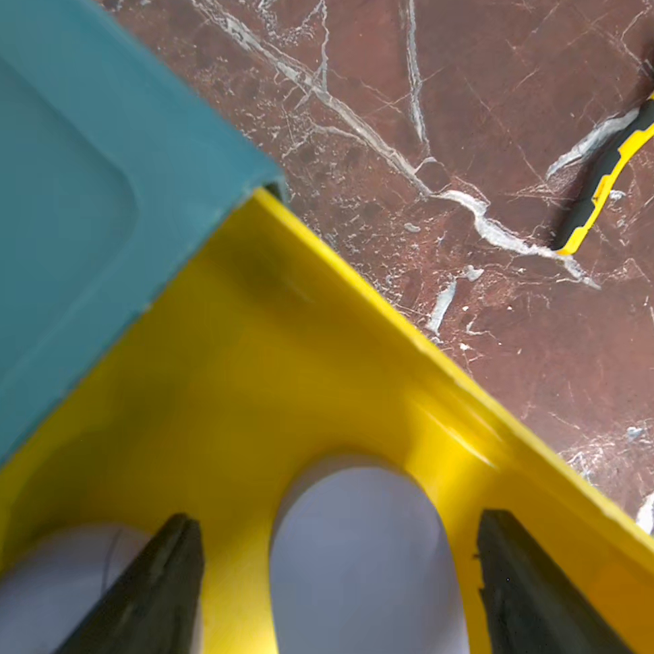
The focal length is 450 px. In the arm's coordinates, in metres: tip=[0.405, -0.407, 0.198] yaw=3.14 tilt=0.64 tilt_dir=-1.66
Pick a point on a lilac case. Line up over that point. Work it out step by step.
Lilac case: pixel (365, 572)
Going straight down, the gripper lands at: (338, 530)
Gap right in the image ≈ 0.005 m
Gap up in the image ≈ -0.006 m
Image right, in the arm's axes = (cos(yaw), sin(yaw)) = (cos(3.14), sin(3.14)) = (-1.000, 0.002)
Image up, in the arm's axes = (-sin(yaw), cos(yaw)) = (-0.002, -1.000)
Move = gap right × image right + gap up × image up = 0.005 × (-1.000, 0.002) + (-0.006) × (-0.002, -1.000) = (-0.005, 0.006) m
New position = tip + move = (0.405, -0.407) + (-0.005, 0.006) = (0.400, -0.401) m
Distance to move = √((-0.005)² + 0.006²) = 0.008 m
Lined up to begin with (within 0.02 m)? 0.008 < 0.02, so yes
